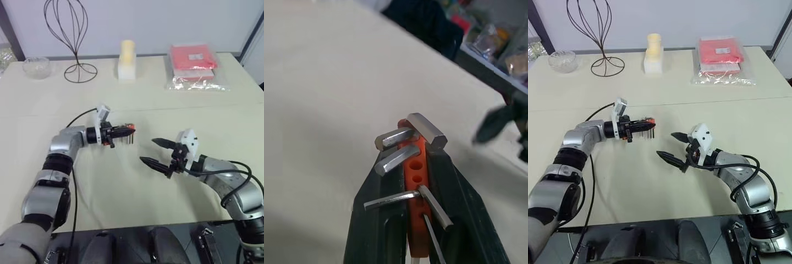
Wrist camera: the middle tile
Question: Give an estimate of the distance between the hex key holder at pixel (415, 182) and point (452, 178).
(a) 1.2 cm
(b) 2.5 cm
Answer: a

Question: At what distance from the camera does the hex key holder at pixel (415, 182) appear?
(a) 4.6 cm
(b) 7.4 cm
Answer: b

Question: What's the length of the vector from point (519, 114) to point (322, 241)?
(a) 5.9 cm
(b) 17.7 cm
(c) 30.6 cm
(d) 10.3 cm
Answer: b

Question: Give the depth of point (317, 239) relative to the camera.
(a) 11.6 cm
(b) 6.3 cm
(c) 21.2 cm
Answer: a

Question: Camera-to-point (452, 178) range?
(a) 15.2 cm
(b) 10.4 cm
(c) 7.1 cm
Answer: c

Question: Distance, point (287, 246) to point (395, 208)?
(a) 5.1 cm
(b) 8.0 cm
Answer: b

